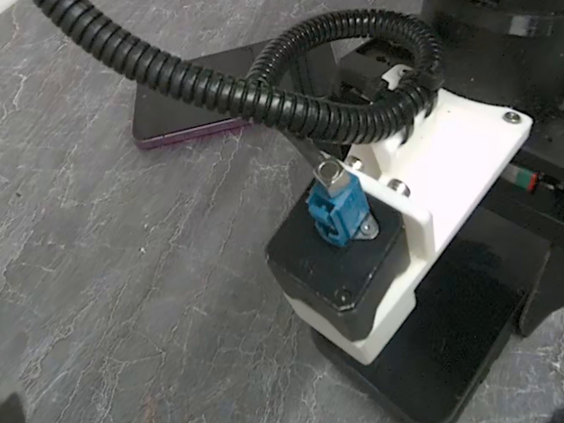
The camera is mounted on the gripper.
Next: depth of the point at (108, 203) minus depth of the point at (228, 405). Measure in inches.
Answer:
Around 3.5 inches.
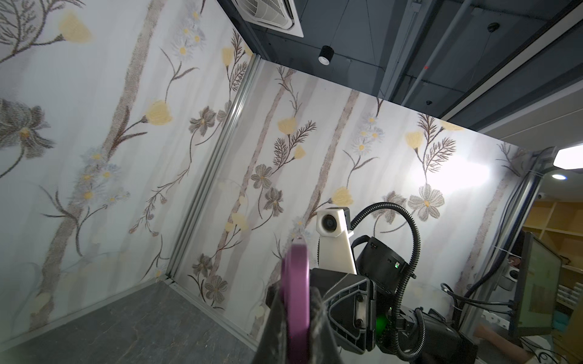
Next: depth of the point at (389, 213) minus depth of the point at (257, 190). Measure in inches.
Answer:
Around -4.5 inches.
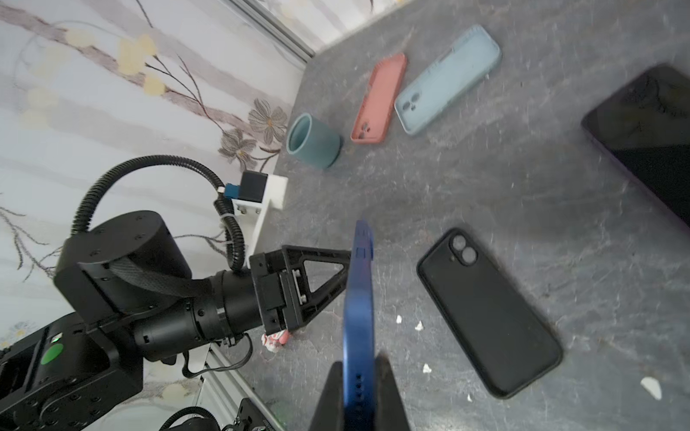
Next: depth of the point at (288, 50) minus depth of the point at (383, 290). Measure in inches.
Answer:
Around 15.4 inches.
